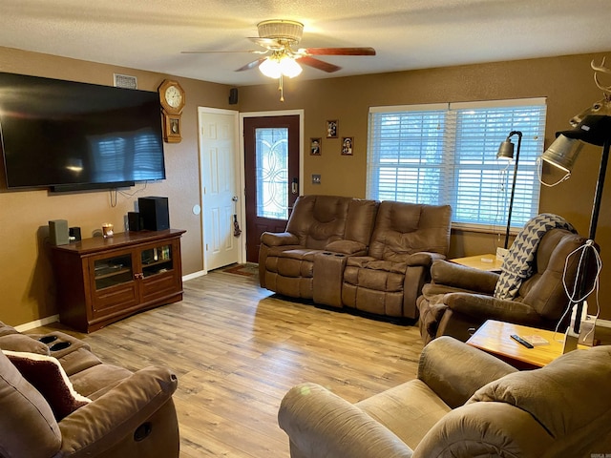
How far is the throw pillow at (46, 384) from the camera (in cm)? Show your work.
Edges: (3, 350), (60, 420)
Physical size parallel to the image plane ≈ 33.3 cm
Size in pixels = √((60 − 3)² + (420 − 350)²) = 90 px
Focal length ≈ 440 px
Depth = focal length × physical size / size in pixels = 440 × 33.3 / 90 = 162.8 cm
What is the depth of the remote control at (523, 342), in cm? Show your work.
Edges: (511, 335), (533, 348)
Physical size parallel to the image plane ≈ 13.4 cm
Size in pixels = √((533 − 511)² + (348 − 335)²) = 26 px
Depth = focal length × physical size / size in pixels = 440 × 13.4 / 26 = 226.8 cm
